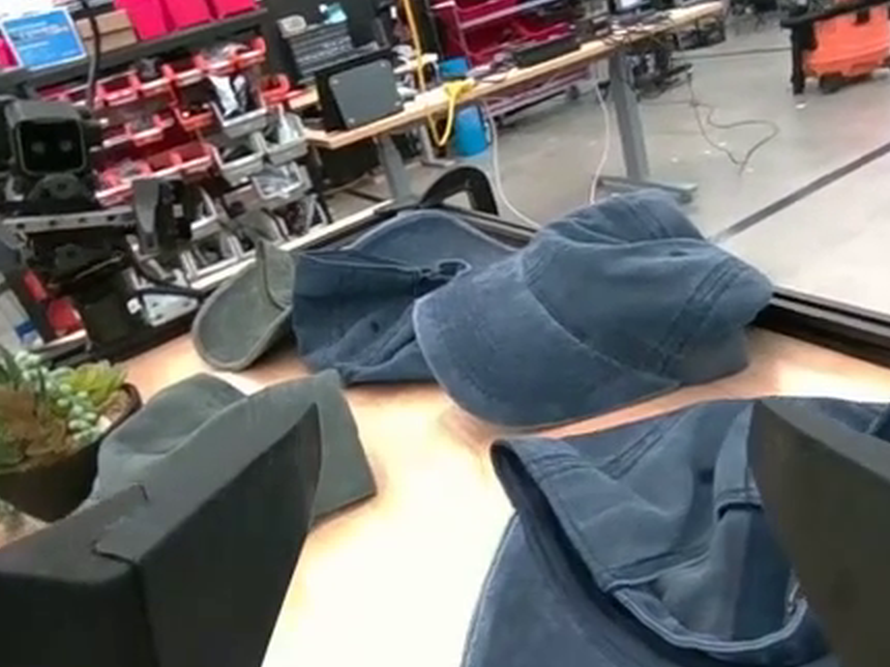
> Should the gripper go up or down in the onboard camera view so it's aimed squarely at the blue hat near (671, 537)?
down
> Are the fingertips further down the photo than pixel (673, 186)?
yes
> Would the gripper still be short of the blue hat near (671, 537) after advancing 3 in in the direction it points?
yes
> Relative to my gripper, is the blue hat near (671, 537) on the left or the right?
right
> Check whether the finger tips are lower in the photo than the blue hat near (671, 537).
no
